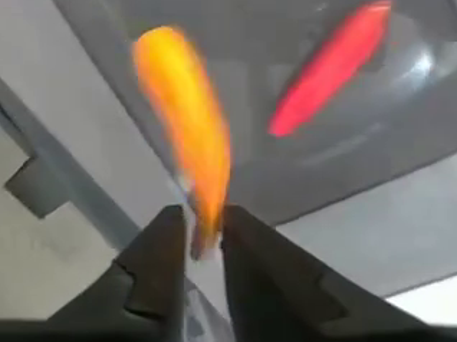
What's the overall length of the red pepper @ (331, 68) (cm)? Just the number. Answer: 6.2
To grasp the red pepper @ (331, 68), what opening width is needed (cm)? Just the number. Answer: 1.6
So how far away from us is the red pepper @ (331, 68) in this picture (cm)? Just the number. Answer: 17.0
